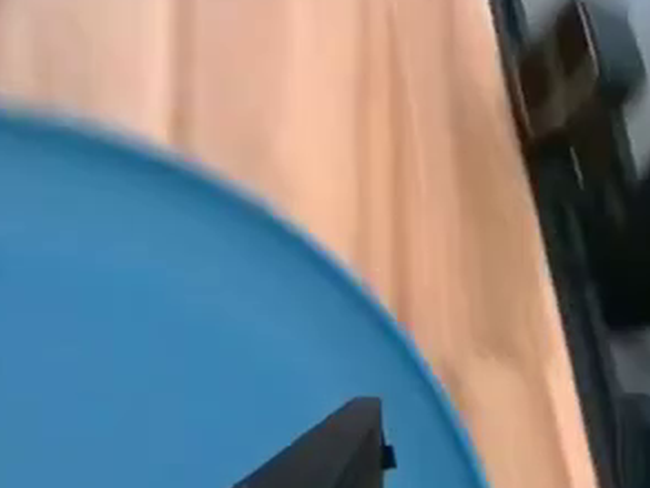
Compare the depth of point 285,5 and point 96,298. Which is farther? point 285,5
depth from camera for point 424,424
Give it in cm. Number only. 21.7
Please tell me the depth of point 262,92 as seen from the camera. Give it in cm. Number only. 26.7
